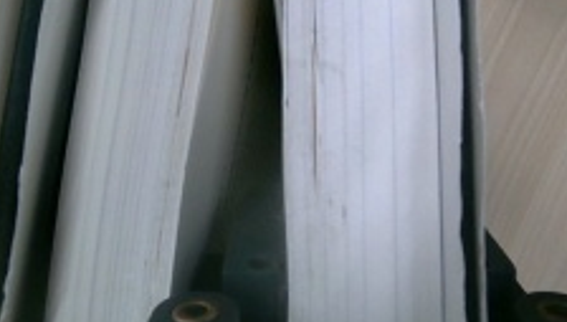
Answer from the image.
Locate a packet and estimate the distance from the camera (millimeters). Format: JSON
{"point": null, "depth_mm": null}
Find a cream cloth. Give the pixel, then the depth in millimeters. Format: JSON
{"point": null, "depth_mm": null}
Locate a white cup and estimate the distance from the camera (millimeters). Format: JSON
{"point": null, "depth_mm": null}
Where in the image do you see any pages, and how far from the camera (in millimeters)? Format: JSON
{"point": [353, 140], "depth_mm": 77}
